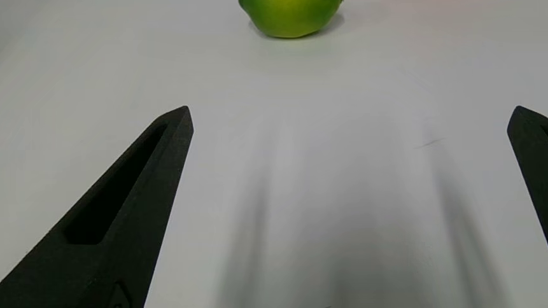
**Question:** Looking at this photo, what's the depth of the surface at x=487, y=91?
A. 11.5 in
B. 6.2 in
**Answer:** A

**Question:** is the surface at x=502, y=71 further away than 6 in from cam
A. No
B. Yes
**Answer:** B

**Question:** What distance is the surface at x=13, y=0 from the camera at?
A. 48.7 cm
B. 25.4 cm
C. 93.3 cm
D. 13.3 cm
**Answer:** A

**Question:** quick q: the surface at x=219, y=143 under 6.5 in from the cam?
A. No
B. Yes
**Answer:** A

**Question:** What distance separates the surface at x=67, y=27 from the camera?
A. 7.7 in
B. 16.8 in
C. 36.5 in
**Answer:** B

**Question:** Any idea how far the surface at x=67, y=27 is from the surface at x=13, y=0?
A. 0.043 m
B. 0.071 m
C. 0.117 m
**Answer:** C

